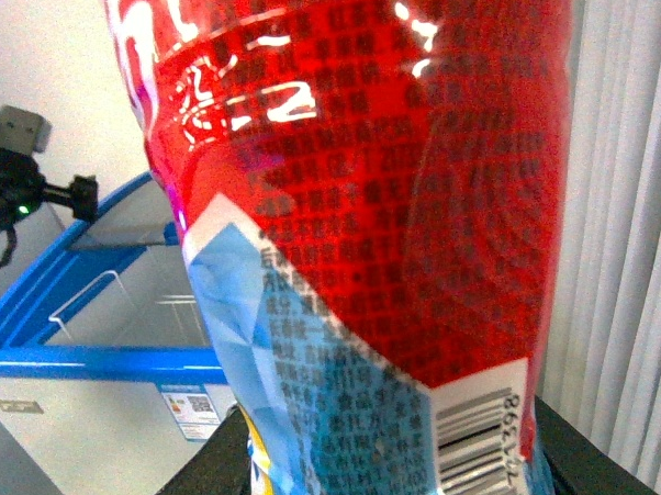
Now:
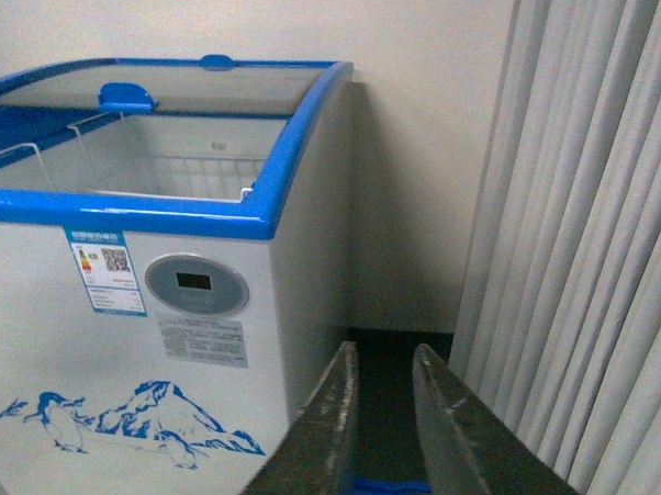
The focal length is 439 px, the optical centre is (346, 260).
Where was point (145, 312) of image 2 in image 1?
hidden
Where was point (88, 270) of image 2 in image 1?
[178, 411]
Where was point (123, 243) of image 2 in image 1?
[204, 391]
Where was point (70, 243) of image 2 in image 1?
[161, 392]
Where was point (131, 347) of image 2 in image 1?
hidden
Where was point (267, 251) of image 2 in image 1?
hidden
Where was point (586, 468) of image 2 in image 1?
out of view
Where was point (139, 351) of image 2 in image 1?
hidden
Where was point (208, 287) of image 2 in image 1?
hidden
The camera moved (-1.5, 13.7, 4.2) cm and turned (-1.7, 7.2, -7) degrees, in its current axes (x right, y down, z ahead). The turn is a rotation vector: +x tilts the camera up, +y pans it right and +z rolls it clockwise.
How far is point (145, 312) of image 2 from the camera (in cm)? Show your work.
Same point in image 1: hidden, so can't triangulate
Estimated depth ≈ 51.7 cm
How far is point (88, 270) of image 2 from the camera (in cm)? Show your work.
Same point in image 1: (178, 411)
Lens distortion: small
Corrected for the turn = (178, 411) rotated by (1.7, -7.2, 7) degrees = (96, 379)
Shift in y = 379 - 270 = 109 px
Pixels from centre = 379 - 260 = 119 px
Depth = (focal length · move down - pixels from centre · move ahead) / shift = (439 · 13.7 - 119 · 4.2) / 109 = (6014.3 - 499.8) / 109 = 5514.5 / 109 = 50.6 cm
